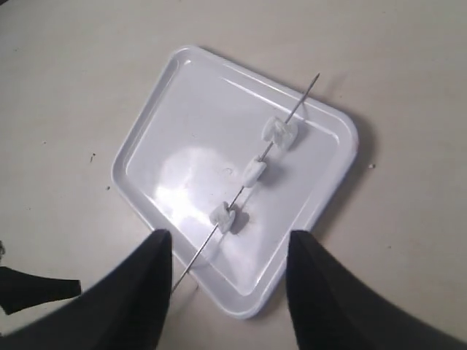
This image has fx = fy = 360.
Input: Relative to the gripper, how far over to the left or right is the metal skewer located at (305,94)?
Output: 0.067 metres right
Input: What distance along the pointing axis separates the jaws from the metal skewer located at (305,94)?
Output: 0.214 metres
Input: Is the gripper pointing at the white tray located at (193,138) tightly enough, meaning within 0.03 metres? (Y/N)
Output: N
